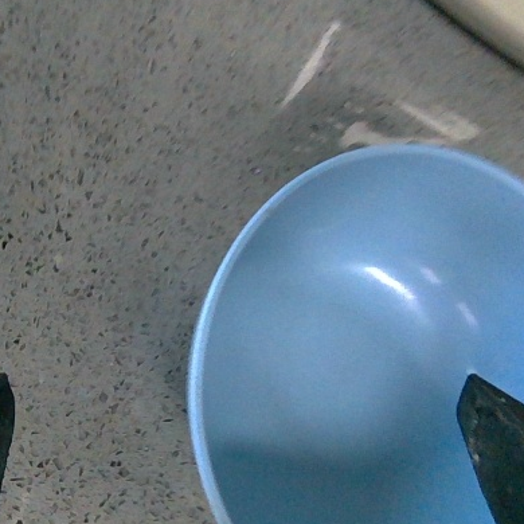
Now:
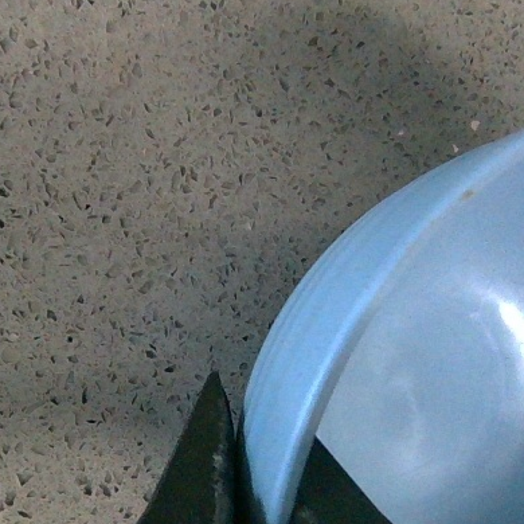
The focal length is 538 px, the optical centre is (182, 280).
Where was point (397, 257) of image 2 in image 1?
moved
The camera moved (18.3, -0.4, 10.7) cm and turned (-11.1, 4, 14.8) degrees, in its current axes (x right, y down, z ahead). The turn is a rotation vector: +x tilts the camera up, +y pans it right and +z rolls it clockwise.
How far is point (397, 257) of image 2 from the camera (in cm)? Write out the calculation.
In image 1: it moved, so can't triangulate
Depth: about 6.6 cm
